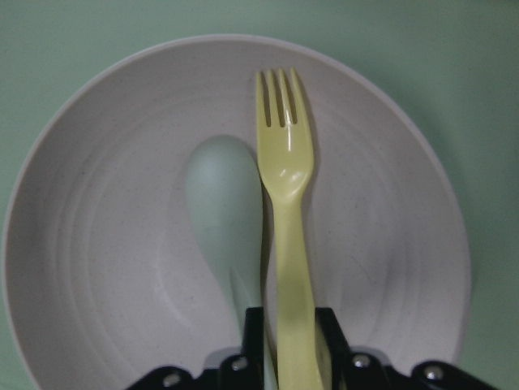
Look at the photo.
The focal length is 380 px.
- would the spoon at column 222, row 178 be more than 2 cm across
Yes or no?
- Yes
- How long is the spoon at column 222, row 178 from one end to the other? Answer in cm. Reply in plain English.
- Roughly 7.8 cm at its longest.
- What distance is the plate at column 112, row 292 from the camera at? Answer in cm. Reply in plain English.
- 18.4 cm, roughly.
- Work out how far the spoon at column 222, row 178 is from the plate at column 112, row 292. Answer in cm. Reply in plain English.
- It comes to 8.0 cm.
